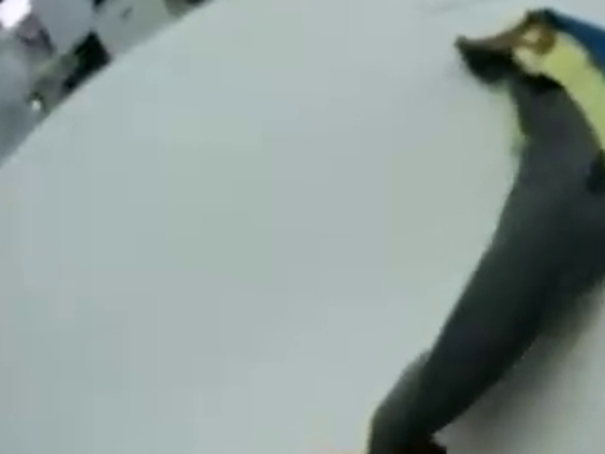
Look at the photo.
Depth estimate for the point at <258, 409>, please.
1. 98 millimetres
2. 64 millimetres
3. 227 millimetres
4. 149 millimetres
3

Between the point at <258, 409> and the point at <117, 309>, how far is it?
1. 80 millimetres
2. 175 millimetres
2

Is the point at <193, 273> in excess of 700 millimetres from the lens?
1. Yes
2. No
2

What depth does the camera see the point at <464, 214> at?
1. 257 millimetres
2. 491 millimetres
1

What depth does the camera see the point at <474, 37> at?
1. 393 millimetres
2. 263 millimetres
1

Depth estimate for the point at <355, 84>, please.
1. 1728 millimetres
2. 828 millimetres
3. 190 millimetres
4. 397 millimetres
4

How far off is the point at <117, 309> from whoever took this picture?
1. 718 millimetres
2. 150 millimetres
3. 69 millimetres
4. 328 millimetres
4

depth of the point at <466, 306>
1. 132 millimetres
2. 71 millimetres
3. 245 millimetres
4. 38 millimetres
1

